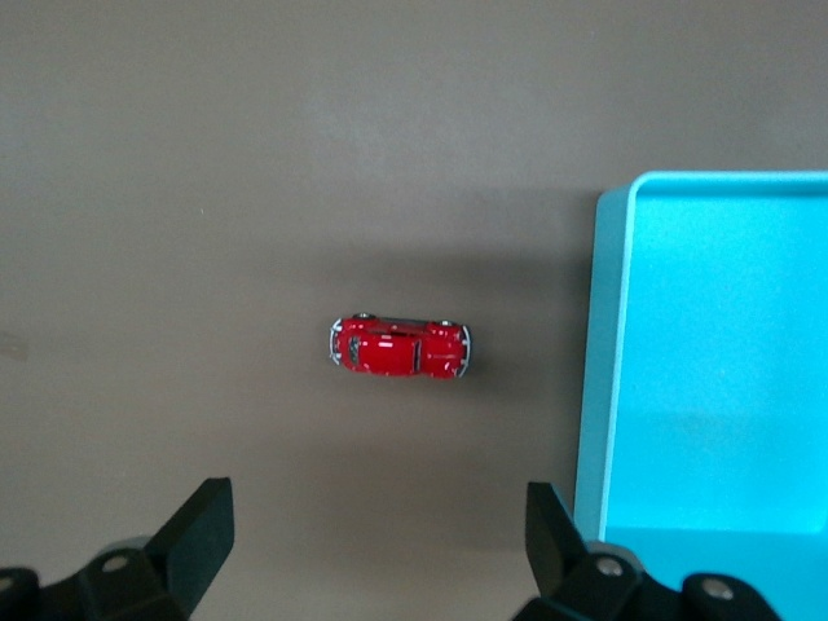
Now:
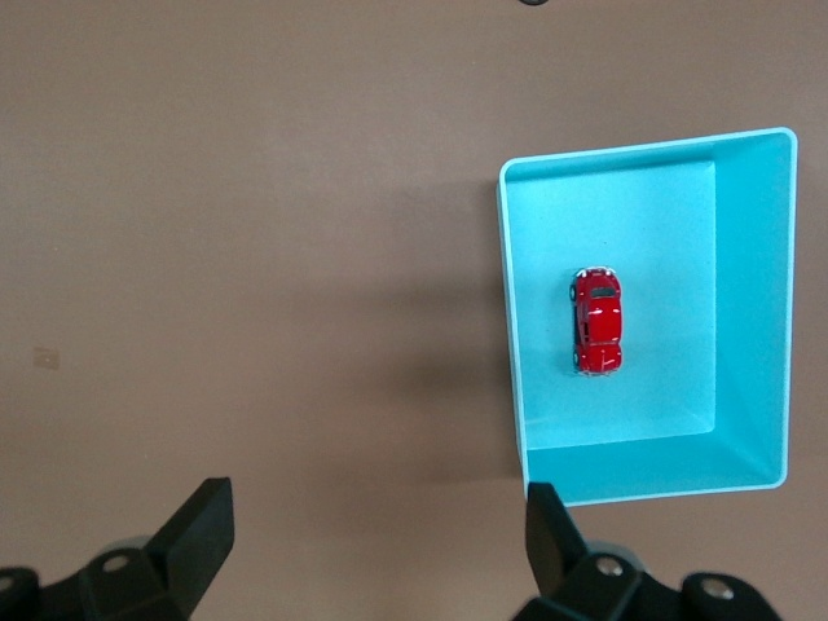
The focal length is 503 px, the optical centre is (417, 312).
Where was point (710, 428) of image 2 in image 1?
[818, 529]
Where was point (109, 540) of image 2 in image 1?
[74, 564]
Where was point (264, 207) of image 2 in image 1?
[297, 193]
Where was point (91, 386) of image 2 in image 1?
[65, 386]
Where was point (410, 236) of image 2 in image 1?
[479, 249]
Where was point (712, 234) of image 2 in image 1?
out of view
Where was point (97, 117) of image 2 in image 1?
[95, 53]
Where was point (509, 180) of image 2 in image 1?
[617, 193]
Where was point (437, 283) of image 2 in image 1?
[505, 313]
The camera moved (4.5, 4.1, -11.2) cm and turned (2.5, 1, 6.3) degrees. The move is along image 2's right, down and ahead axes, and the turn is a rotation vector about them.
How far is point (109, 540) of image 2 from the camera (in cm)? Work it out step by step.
Match in image 1: (74, 564)
Lens distortion: small
Corrected for the turn = (74, 564) rotated by (-2.5, -1, -6.3) degrees = (84, 634)
Disparity in y = 634 − 540 = 94 px
Pixels from centre = 634 − 312 = 322 px
Depth = (focal length × move down − pixels from centre × move ahead) ÷ disparity = (503 × 4.1 − 322 × (-11.2)) ÷ 94 = (2062.3 − (-3606.4)) ÷ 94 = 5668.7 ÷ 94 = 60.3 cm
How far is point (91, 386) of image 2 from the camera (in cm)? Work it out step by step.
Match in image 1: (65, 386)
Lens distortion: small
Corrected for the turn = (65, 386) rotated by (-2.5, -1, -6.3) degrees = (60, 449)
Disparity in y = 449 − 386 = 63 px
Pixels from centre = 449 − 312 = 137 px
Depth = (focal length × move down − pixels from centre × move ahead) ÷ disparity = (503 × 4.1 − 137 × (-11.2)) ÷ 63 = (2062.3 − (-1534.4)) ÷ 63 = 3596.7 ÷ 63 = 57.1 cm
